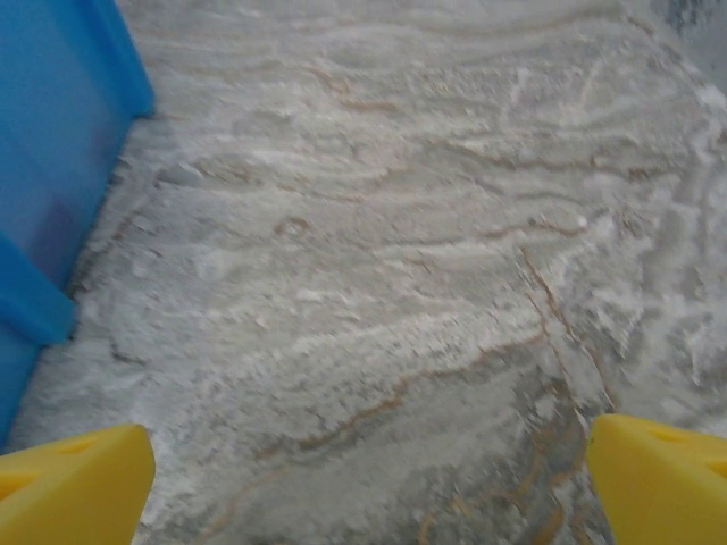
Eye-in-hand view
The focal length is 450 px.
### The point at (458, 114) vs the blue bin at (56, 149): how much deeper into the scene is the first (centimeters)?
7

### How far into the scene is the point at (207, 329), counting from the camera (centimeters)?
16

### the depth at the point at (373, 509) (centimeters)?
13

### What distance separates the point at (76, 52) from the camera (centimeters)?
18

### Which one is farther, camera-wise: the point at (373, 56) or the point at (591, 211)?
point at (373, 56)

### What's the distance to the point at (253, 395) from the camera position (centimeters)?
15

